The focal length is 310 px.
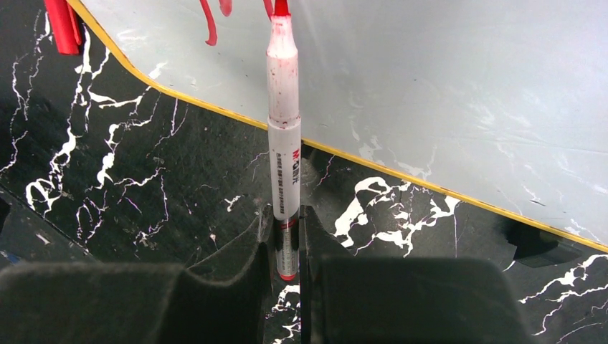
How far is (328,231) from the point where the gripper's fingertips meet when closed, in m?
0.073

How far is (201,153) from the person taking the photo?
0.215 m

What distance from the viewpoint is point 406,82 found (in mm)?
95

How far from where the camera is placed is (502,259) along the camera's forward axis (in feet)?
0.647

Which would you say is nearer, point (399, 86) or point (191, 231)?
point (399, 86)

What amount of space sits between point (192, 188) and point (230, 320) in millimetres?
192

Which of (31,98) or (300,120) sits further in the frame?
(31,98)

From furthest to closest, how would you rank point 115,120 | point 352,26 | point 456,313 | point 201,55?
point 115,120, point 201,55, point 352,26, point 456,313

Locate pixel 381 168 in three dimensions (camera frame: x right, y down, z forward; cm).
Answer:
(3.9, -0.4, 15.9)

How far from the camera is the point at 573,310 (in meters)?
0.198

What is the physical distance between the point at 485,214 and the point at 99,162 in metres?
0.274

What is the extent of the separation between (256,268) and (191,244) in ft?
0.608

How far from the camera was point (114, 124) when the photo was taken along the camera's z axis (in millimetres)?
222

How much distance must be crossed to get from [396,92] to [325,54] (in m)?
0.026

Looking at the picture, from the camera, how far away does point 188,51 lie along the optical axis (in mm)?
123

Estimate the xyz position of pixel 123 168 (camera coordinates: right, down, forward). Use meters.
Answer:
(-0.136, -0.005, 0.232)

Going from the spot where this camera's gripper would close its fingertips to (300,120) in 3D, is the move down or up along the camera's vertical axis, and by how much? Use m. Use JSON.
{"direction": "up", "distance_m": 0.033}

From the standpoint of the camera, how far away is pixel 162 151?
221mm

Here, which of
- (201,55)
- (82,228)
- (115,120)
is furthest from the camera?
(82,228)

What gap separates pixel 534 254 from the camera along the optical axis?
0.164 metres

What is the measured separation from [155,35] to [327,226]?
0.489 ft

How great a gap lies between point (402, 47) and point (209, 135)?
157 millimetres

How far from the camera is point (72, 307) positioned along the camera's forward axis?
0.100ft

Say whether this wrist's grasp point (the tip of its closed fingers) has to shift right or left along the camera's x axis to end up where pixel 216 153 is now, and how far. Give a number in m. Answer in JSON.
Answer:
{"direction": "left", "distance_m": 0.053}

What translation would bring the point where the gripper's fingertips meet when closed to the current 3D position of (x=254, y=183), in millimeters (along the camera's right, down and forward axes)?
(-26, -12, 65)

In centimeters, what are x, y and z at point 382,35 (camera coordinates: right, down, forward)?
(2.0, -3.7, 8.1)
